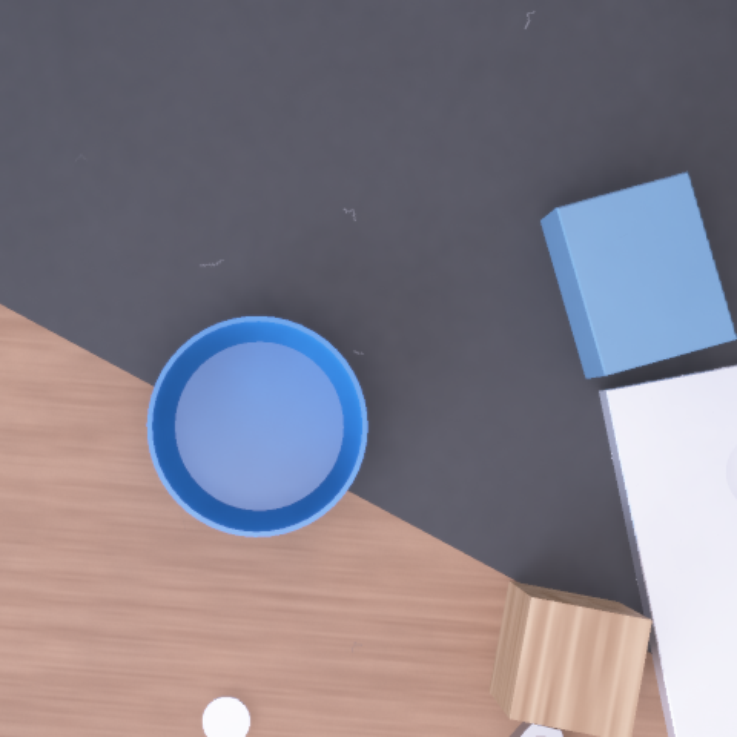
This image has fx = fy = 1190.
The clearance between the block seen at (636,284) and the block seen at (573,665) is 0.082 m.
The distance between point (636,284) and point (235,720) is 0.222 m.
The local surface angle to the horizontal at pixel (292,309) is 0 degrees.
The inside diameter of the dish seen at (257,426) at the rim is 0.076 m.
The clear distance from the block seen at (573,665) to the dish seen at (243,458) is 0.073 m.
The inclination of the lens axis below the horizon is 85 degrees.
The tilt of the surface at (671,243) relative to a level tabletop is 0 degrees.
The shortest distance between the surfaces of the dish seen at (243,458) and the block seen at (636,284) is 0.087 m.
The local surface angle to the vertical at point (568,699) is 90 degrees.
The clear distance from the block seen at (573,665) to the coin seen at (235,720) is 0.092 m.
